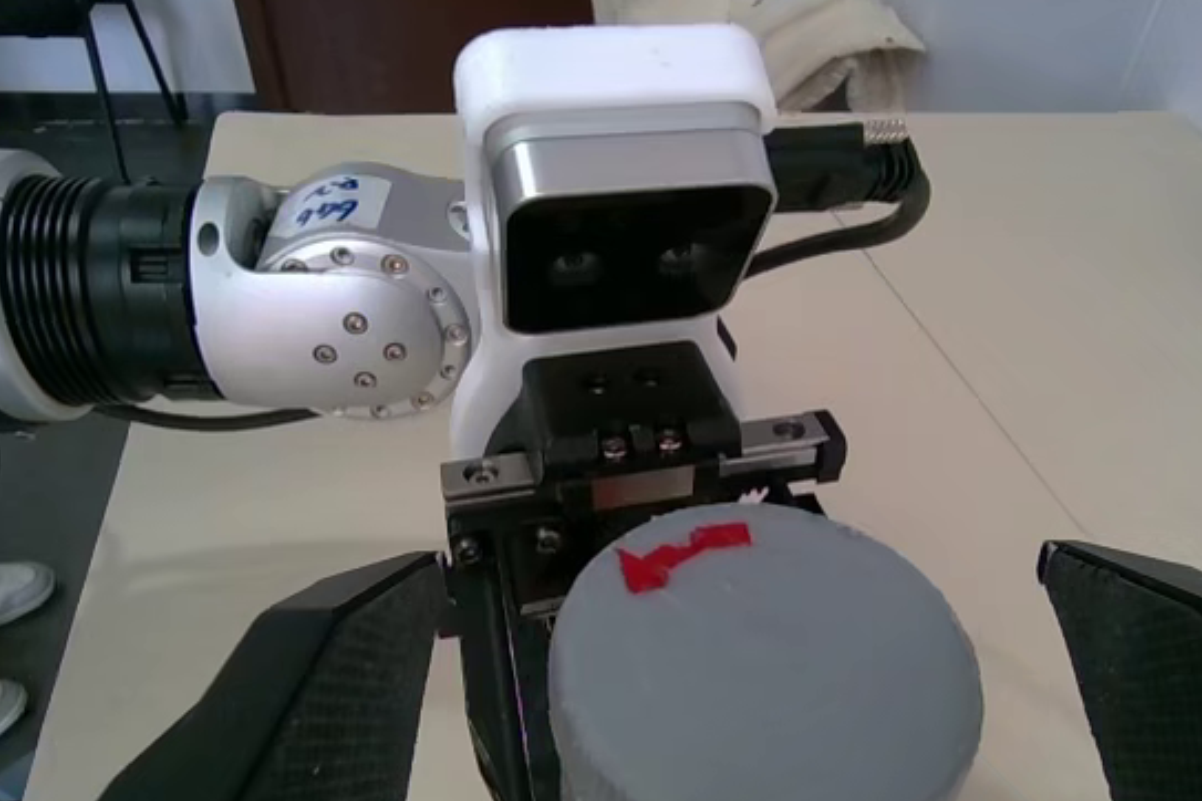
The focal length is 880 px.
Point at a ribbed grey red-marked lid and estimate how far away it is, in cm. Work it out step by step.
Position in the image: (764, 684)
Edge pixels: (552, 698), (981, 698)
Size in pixels = 981 - 552 = 429 px
Actual size: about 4.3 cm
Depth = focal length * actual size / size in pixels = 880 * 4.3 / 429 = 8.8 cm
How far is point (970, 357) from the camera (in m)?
0.463
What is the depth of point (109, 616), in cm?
29.3
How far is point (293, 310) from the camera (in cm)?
20.1
